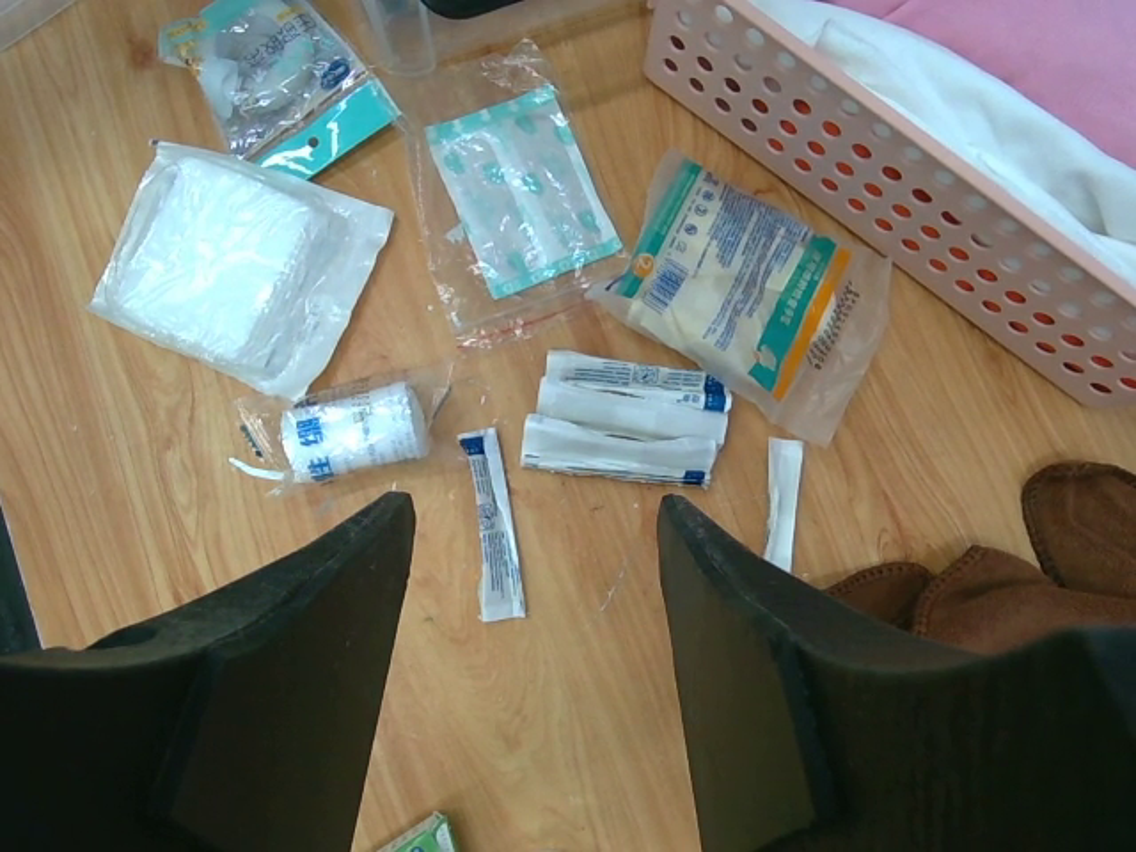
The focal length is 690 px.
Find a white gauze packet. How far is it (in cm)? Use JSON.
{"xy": [242, 261], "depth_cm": 29.7}
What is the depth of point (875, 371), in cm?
32.1
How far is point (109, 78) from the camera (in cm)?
32.1
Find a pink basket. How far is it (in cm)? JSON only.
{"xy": [952, 229], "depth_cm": 27.6}
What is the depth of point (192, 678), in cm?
6.3
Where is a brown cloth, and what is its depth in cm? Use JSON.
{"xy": [991, 602], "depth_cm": 28.2}
